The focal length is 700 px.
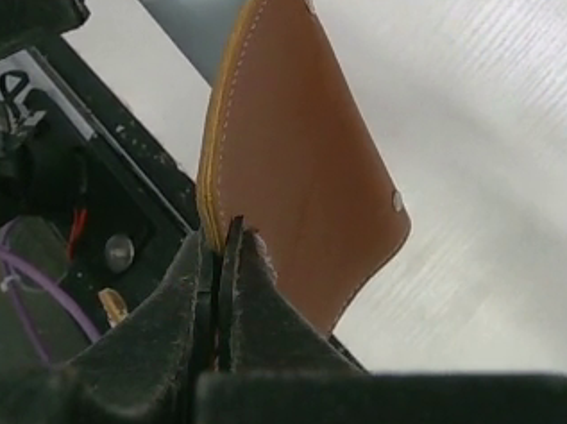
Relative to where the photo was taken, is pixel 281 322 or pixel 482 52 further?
pixel 482 52

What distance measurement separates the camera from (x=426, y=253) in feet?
1.391

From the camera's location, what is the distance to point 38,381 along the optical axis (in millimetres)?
35

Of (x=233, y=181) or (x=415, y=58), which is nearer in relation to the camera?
(x=233, y=181)

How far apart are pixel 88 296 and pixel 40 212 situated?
79 millimetres

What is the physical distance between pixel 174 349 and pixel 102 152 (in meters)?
0.504

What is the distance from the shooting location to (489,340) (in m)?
0.402

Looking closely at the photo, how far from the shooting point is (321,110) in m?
0.179

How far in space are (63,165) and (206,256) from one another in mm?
456

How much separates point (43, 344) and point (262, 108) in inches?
19.57

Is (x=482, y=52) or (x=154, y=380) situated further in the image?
(x=482, y=52)

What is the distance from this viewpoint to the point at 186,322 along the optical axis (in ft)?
0.312

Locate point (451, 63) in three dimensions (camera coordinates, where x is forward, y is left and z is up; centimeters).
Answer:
(42.1, -10.1, 9.0)

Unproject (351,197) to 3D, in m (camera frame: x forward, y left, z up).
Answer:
(0.197, -0.019, 0.004)

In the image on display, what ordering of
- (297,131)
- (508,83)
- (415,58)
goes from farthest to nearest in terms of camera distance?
(415,58)
(508,83)
(297,131)

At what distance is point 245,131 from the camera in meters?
0.149

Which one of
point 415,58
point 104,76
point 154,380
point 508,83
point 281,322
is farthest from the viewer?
point 104,76

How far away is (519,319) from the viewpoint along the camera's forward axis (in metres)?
0.394

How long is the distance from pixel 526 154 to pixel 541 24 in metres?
0.075

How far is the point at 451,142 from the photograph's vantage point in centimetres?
41.9

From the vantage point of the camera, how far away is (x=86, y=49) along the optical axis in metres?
0.594

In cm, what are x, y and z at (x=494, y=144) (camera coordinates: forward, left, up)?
(40.6, -12.1, 3.9)

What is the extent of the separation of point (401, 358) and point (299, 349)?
35.6cm
